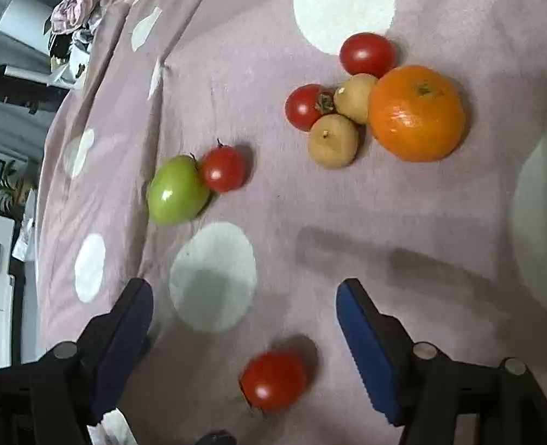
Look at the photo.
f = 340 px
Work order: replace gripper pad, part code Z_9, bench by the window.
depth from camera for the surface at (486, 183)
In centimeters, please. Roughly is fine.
The camera is 12 cm from the surface at (486, 183).

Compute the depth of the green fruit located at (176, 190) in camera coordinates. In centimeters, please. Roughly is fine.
20 cm, roughly.

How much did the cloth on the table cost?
Can't tell from the photo.

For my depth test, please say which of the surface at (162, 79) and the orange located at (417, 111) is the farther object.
It would be the surface at (162, 79).

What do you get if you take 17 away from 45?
28

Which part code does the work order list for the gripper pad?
Z_9

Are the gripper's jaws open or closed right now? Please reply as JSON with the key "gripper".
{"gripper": "open"}

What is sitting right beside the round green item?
A small red tomato is right next to the green item.

